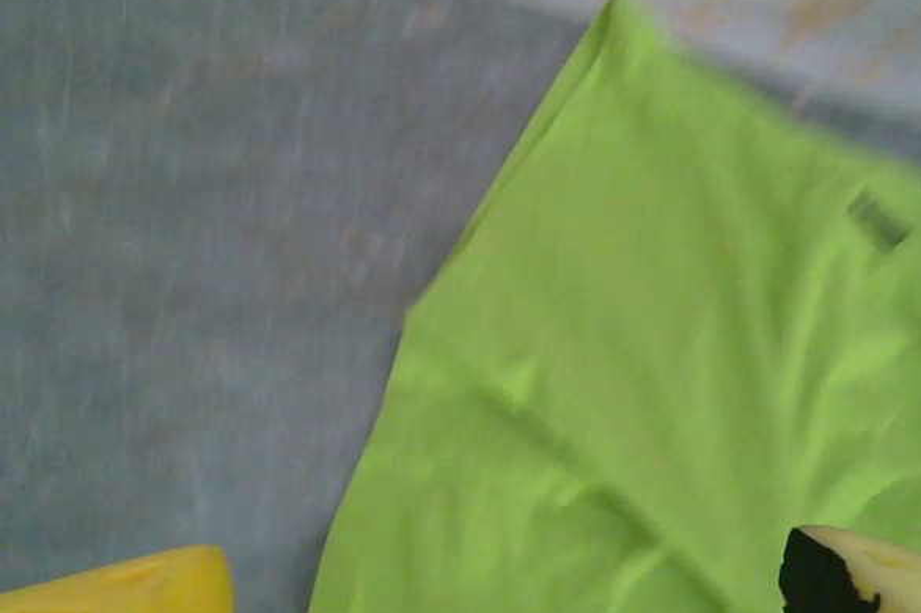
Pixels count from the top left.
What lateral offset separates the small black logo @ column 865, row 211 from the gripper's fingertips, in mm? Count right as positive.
251
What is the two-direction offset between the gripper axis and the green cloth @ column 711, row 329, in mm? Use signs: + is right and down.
125, 90
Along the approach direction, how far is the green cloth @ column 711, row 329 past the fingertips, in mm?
270
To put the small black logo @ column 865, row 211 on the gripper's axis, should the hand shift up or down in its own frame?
down
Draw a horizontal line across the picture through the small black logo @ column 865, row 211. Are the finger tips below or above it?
below
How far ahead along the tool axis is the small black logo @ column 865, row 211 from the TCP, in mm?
356
